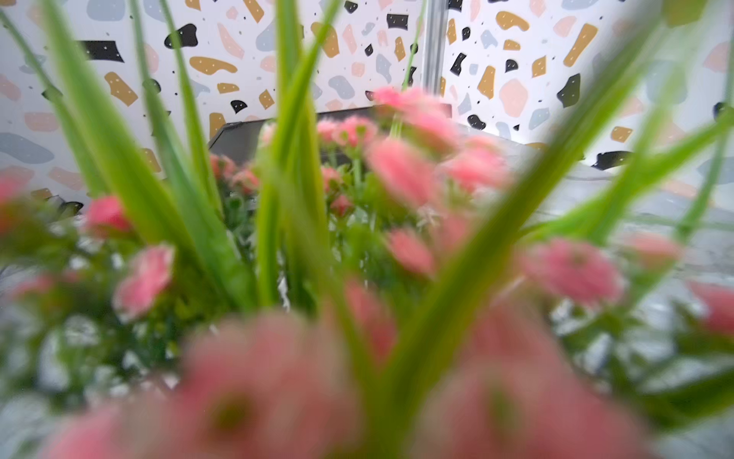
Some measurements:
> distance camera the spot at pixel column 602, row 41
roughly 350 millimetres
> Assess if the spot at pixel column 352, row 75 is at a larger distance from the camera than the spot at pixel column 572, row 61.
yes
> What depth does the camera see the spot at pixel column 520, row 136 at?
roughly 481 millimetres
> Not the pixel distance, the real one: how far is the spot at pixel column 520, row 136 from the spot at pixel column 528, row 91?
roughly 72 millimetres
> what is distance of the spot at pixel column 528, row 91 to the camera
roughly 448 millimetres
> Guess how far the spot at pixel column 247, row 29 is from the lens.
roughly 417 millimetres
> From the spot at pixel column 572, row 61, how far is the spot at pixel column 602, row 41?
roughly 36 millimetres
